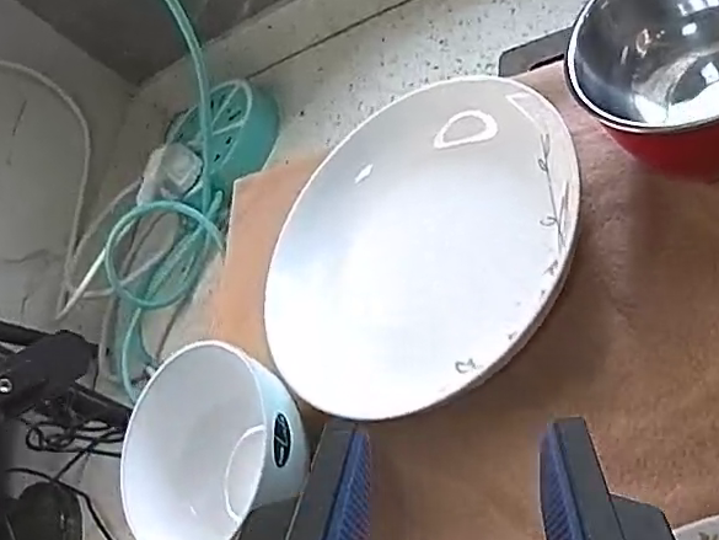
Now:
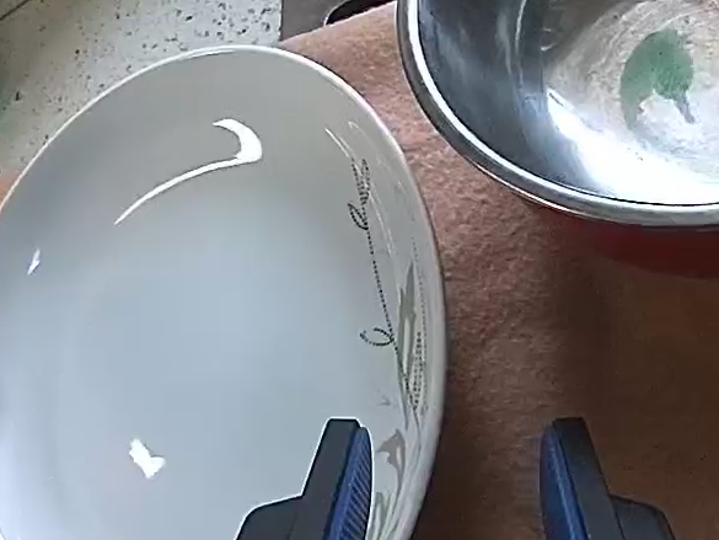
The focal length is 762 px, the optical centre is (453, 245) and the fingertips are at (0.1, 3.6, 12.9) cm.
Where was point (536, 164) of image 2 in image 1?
[623, 125]
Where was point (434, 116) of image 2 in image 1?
[588, 110]
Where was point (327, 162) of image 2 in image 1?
[528, 139]
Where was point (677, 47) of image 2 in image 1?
[699, 75]
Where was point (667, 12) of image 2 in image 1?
[695, 62]
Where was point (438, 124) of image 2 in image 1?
[590, 115]
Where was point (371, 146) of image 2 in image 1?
[553, 130]
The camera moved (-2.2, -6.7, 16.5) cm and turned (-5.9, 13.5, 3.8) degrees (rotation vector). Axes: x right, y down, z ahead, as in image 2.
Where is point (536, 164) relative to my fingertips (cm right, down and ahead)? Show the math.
In image 1: (623, 125)
Lens distortion: small
Without the rotation = (623, 125) rotated by (5.9, -13.5, -3.8) degrees = (432, 41)
Shift in y = 41 − 164 = -123 px
Pixels from centre = 41 − 245 = -204 px
Depth = (focal length × move down − pixels from centre × move ahead) / shift = (762 × (-6.7) − (-204) × 16.5) / (-123) = (-5105.4 − (-3366)) / (-123) = -1739.4 / (-123) = 14.1 cm
Right of the camera = (x − centre x) × depth / focal length = (536 − 453) × 14.1 / 762 = 1.5 cm
Down from the camera = (y − centre y) × depth / focal length = (164 − 245) × 14.1 / 762 = -1.5 cm
From the fingertips = (right, down, depth) − fingertips = (1.5, -1.5, 14.1) − (0.1, 3.6, 12.9) = (1.4, -5.1, 1.2) cm
Between the fingers? no
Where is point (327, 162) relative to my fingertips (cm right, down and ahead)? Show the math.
In image 1: (528, 139)
Lens distortion: small
Without the rotation = (528, 139) rotated by (5.9, -13.5, -3.8) degrees = (337, 58)
Shift in y = 58 − 162 = -104 px
Pixels from centre = 58 − 245 = -187 px
Depth = (focal length × move down − pixels from centre × move ahead) / shift = (762 × (-6.7) − (-187) × 16.5) / (-104) = (-5105.4 − (-3085.5)) / (-104) = -2019.9 / (-104) = 19.4 cm
Right of the camera = (x − centre x) × depth / focal length = (327 − 453) × 19.4 / 762 = -3.2 cm
Down from the camera = (y − centre y) × depth / focal length = (162 − 245) × 19.4 / 762 = -2.1 cm
From the fingertips = (right, down, depth) − fingertips = (-3.2, -2.1, 19.4) − (0.1, 3.6, 12.9) = (-3.3, -5.7, 6.5) cm
Between the fingers? no
